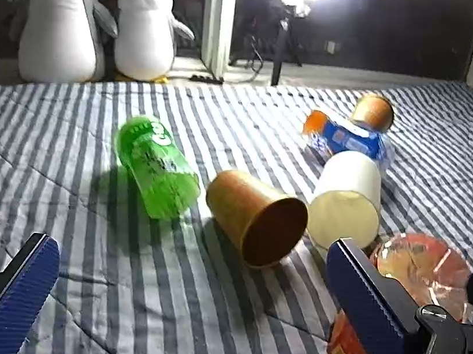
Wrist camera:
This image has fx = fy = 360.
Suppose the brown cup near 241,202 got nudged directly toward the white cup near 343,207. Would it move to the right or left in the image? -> right
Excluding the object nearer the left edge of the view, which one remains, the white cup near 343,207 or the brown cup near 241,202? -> the white cup
